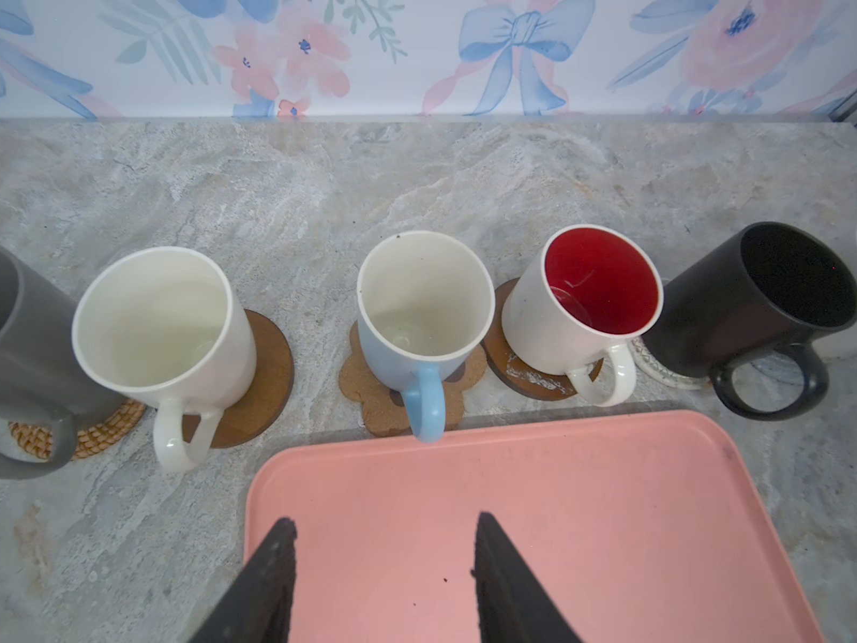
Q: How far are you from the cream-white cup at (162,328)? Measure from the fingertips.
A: 217 mm
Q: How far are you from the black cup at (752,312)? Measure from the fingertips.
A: 305 mm
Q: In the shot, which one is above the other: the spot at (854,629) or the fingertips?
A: the fingertips
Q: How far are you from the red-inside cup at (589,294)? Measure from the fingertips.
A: 275 mm
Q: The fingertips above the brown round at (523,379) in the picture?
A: no
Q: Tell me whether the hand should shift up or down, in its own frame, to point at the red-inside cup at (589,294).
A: down
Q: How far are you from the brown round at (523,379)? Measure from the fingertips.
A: 230 mm
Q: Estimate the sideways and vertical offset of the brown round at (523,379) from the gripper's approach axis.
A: right by 117 mm; down by 80 mm
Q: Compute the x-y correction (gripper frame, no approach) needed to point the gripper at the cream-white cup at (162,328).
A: left by 148 mm; down by 24 mm
